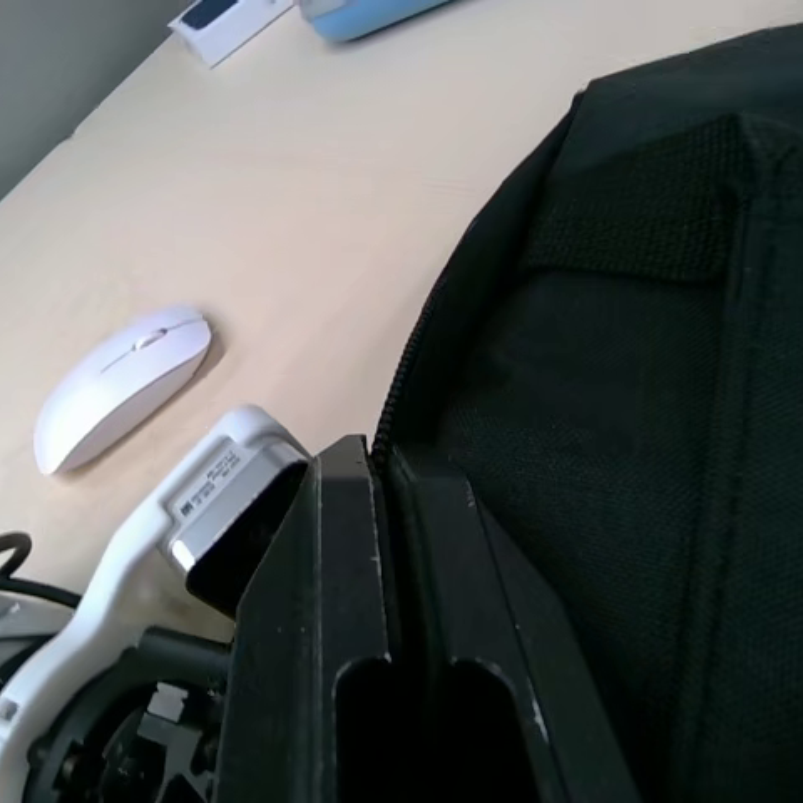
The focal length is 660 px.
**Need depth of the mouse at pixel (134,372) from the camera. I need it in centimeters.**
31.0 cm

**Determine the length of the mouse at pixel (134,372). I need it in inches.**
4.1 in

